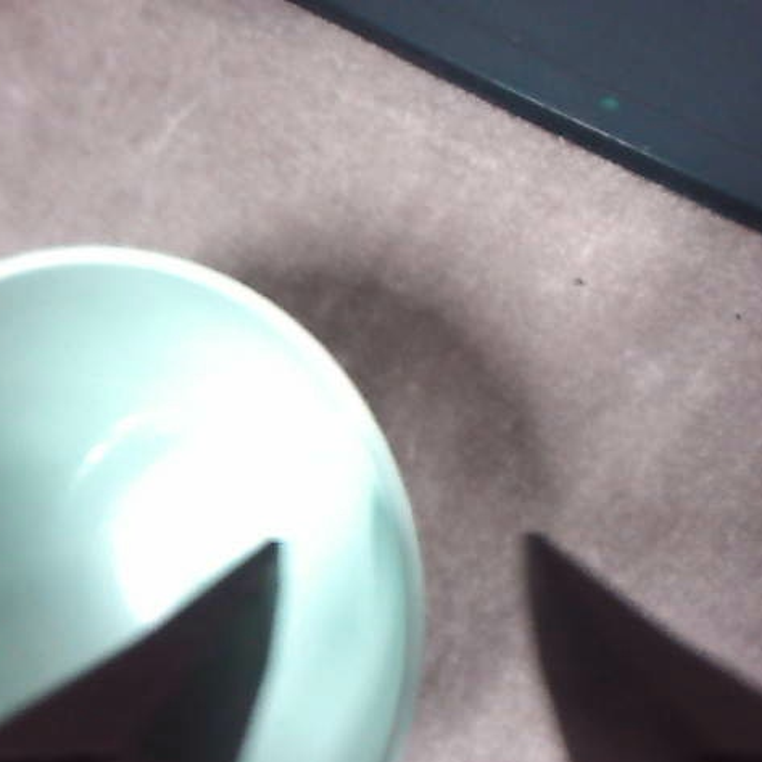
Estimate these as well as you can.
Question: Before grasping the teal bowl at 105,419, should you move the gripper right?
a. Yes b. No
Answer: b

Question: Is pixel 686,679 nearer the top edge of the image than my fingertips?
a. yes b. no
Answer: b

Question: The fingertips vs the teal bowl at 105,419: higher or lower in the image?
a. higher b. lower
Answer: b

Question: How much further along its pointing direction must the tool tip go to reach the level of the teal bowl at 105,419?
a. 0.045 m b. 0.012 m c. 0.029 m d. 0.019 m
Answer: a

